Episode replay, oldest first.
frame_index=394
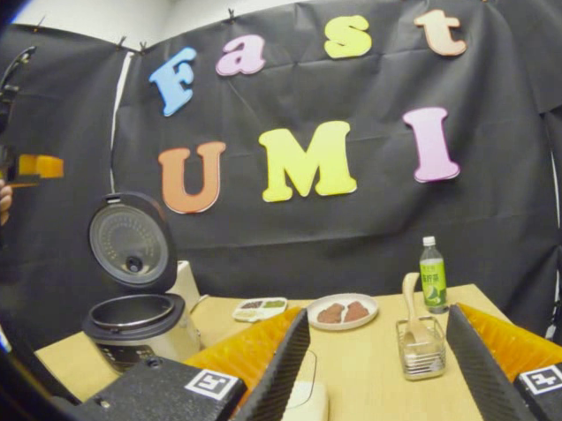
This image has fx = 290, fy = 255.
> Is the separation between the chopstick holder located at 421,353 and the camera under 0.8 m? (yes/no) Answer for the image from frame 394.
yes
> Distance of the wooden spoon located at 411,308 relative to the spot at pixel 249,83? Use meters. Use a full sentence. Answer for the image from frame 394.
Between the spot at pixel 249,83 and the wooden spoon located at 411,308, the distance is 1.089 m.
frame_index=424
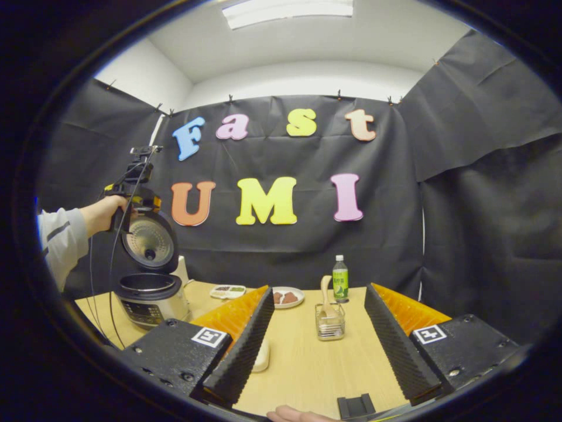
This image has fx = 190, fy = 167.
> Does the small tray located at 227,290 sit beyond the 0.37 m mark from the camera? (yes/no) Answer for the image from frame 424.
yes
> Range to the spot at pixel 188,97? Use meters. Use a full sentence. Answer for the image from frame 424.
The photo places the spot at pixel 188,97 at a depth of 1.730 m.
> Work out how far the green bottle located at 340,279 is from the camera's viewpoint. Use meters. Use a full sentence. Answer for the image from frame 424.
Along the camera's viewing axis, the green bottle located at 340,279 is 0.655 m out.
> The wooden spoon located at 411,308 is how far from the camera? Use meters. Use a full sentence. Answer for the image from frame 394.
From where the picture was taken, the wooden spoon located at 411,308 is about 0.430 m away.
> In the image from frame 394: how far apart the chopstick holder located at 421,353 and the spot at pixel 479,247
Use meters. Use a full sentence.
The vector from the chopstick holder located at 421,353 to the spot at pixel 479,247 has a length of 0.659 m.
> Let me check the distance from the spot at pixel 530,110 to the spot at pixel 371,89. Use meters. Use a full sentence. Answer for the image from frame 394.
The vector from the spot at pixel 530,110 to the spot at pixel 371,89 has a length of 0.637 m.
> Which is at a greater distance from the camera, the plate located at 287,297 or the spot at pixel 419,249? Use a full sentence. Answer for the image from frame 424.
In terms of distance to the camera, between the plate located at 287,297 and the spot at pixel 419,249 the larger belongs to the spot at pixel 419,249.
